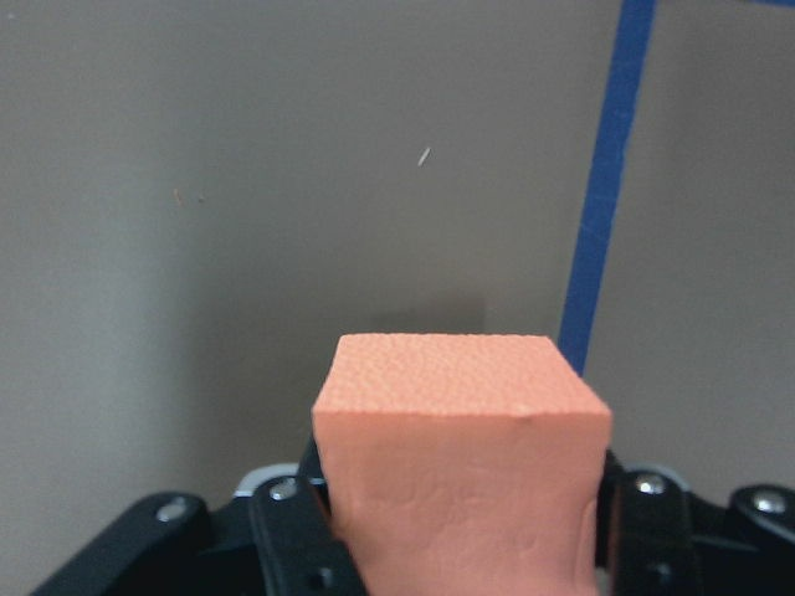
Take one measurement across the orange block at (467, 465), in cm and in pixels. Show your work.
Physical size ~ 5.8 cm
Edges: (322, 465), (601, 465)
Apparent size = 601 - 322 = 279 px
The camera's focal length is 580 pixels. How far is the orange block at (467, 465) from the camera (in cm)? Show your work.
Depth = focal length * physical size / apparent size = 580 * 5.8 / 279 = 12.1 cm
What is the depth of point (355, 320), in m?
0.18
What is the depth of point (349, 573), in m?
0.08
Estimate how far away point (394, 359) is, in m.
0.15
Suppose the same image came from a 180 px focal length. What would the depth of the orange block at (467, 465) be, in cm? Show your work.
Depth = focal length * physical size / apparent size = 180 * 5.8 / 279 = 3.7 cm
